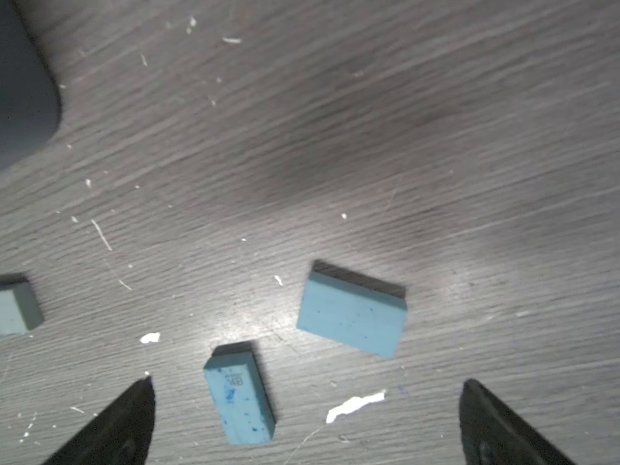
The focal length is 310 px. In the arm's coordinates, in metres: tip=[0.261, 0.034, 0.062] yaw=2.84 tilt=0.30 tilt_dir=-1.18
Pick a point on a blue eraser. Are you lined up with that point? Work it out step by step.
Blue eraser: at (354, 315)
Spot straight below the gripper: (336, 313)
Gap right in the picture: about 0.008 m
Gap up in the picture: about 0.000 m
Picture right, in the arm's axes = (cos(yaw), sin(yaw)) = (cos(2.84), sin(2.84)) = (-0.955, 0.297)
Picture up, in the arm's axes = (-sin(yaw), cos(yaw)) = (-0.297, -0.955)
Move = gap right * picture right + gap up * picture up = 0.008 * (-0.955, 0.297) + 0.000 * (-0.297, -0.955) = (-0.008, 0.002) m
Target = tip + move = (0.261, 0.034) + (-0.008, 0.002) = (0.253, 0.036) m
Length of the move = sqrt((-0.008)^2 + 0.002^2) = 0.008 m
Lined up (within 0.02 m)? 0.008 < 0.02, so yes
